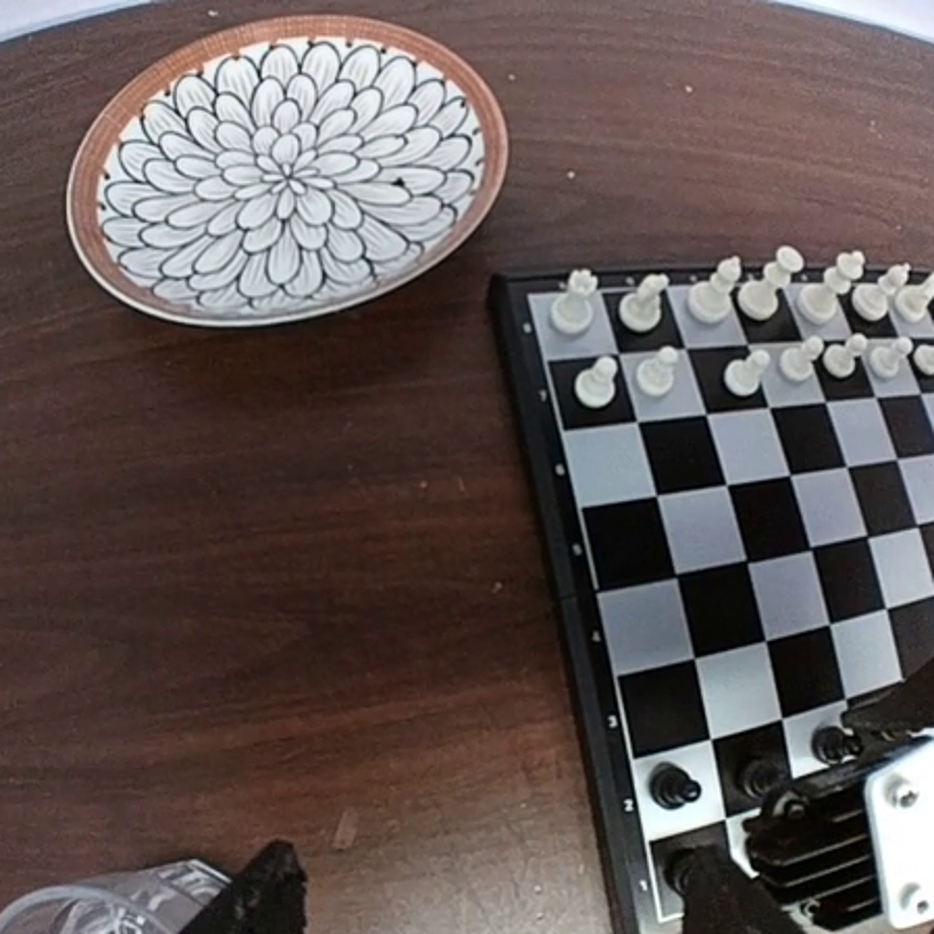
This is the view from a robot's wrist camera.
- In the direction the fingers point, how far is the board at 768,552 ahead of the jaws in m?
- 0.176m.
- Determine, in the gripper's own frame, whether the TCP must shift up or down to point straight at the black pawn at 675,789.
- Down.
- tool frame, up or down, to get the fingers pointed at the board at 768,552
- Down.
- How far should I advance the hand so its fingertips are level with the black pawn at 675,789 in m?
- 0.111m.
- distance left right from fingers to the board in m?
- Right 0.110m.
